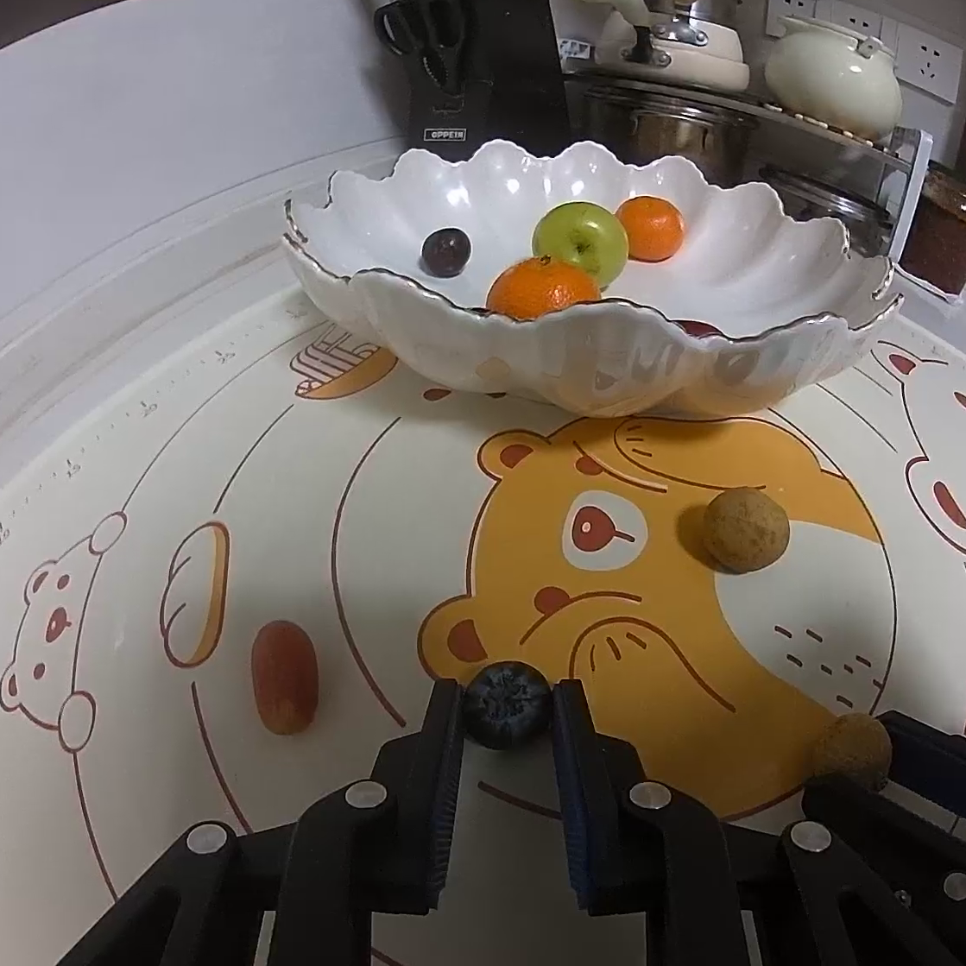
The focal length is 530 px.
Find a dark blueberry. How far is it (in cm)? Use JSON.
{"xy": [505, 709], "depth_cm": 11.6}
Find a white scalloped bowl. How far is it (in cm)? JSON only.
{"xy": [577, 355], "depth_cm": 13.1}
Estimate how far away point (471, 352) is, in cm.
14.4
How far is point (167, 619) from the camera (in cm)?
14.4
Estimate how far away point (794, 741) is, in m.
0.123
